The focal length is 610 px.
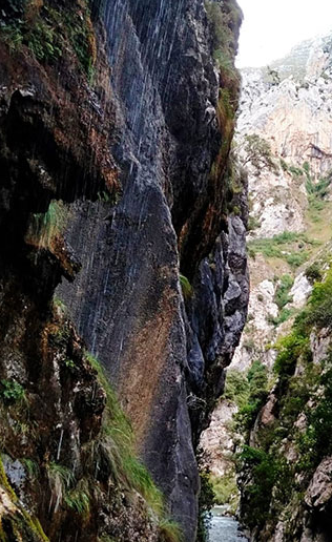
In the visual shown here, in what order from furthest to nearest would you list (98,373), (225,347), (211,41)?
1. (225,347)
2. (211,41)
3. (98,373)

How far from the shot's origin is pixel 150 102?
40.5ft

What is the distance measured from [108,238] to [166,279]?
1368mm

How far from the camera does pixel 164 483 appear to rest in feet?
34.7

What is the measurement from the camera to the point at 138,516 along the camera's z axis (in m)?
7.07

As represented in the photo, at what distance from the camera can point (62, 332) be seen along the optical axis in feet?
20.8

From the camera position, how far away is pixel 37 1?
6.00 meters

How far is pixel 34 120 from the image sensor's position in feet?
18.0

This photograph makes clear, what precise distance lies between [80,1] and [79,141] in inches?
60.4

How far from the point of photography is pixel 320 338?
2787cm

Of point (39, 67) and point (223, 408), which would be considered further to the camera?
point (223, 408)

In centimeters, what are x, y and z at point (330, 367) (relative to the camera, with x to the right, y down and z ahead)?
(629, 365, 2281)

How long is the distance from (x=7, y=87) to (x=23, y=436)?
290 cm

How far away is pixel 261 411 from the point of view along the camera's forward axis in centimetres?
3671

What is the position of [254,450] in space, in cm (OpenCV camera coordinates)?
(469, 950, 3141)

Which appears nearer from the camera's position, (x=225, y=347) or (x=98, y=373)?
(x=98, y=373)

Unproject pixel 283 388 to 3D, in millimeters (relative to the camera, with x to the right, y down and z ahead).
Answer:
(6579, 6569, 33619)

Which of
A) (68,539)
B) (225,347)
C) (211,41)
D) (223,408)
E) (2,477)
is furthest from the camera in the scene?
(223,408)

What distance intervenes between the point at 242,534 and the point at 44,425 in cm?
3481

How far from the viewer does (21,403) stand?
5.59 m

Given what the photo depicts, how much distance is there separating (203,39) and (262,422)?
2569cm

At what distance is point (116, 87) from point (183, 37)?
146 inches

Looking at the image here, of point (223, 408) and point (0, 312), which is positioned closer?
point (0, 312)
